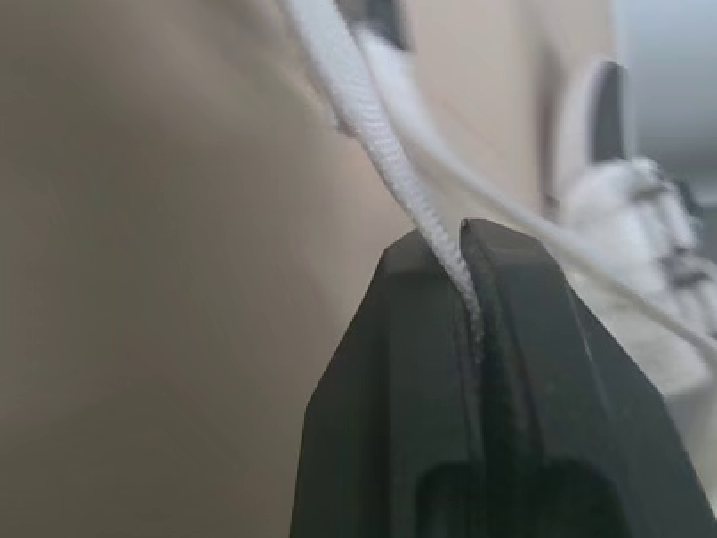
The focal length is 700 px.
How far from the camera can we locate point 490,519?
0.211ft

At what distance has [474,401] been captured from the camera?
0.064 meters

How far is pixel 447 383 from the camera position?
0.064 meters

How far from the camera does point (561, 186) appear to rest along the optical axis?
30.4 centimetres

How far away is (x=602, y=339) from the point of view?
7.1cm

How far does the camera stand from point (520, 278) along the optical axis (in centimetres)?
7.2

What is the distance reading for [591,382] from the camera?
0.207ft

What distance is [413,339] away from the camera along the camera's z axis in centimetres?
6.8

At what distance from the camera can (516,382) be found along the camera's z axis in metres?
0.063
